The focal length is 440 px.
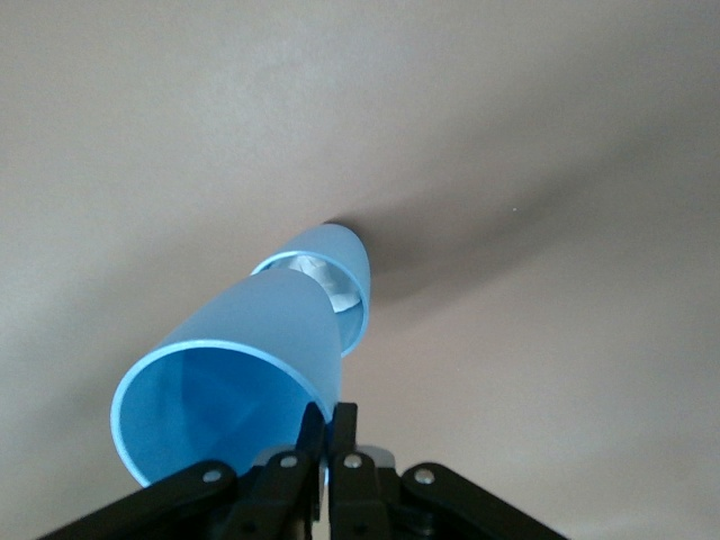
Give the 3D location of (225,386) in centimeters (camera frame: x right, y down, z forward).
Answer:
(-6.7, 5.6, 21.1)

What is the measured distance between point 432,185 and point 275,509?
0.919ft

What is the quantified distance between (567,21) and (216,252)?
1.037 ft

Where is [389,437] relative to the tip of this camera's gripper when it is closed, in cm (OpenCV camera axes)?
(3.8, 10.5, 26.9)

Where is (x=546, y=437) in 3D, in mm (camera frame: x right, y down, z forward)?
(175, 158, 413)

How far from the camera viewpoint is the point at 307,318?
0.569 feet

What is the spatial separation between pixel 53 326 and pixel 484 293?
1.365ft

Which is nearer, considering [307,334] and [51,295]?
[307,334]

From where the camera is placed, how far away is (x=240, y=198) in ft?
1.172

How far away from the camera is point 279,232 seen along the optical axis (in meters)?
0.365

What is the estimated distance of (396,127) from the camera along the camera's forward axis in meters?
0.323

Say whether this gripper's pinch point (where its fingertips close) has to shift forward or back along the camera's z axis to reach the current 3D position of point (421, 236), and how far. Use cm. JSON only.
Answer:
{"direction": "forward", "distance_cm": 18.9}

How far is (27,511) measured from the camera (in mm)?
541

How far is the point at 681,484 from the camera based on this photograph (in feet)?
1.367

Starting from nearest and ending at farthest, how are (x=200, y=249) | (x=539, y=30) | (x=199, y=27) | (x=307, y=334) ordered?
(x=307, y=334), (x=539, y=30), (x=199, y=27), (x=200, y=249)

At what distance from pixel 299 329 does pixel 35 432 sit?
50.1 cm

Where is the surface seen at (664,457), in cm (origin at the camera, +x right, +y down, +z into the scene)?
(28.4, 17.5, 40.7)

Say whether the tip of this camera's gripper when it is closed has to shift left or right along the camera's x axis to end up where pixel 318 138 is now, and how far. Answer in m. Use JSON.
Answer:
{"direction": "left", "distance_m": 0.023}

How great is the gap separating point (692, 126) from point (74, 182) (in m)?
0.482

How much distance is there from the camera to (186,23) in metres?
0.312

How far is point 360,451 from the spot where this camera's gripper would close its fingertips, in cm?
4.2

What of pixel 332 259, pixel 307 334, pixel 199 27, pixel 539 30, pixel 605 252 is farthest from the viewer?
pixel 605 252

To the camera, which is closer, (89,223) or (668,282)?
(668,282)

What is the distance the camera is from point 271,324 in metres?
0.156

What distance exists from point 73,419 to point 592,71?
58.8 centimetres

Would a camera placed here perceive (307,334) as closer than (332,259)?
Yes

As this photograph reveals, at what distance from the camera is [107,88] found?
336mm
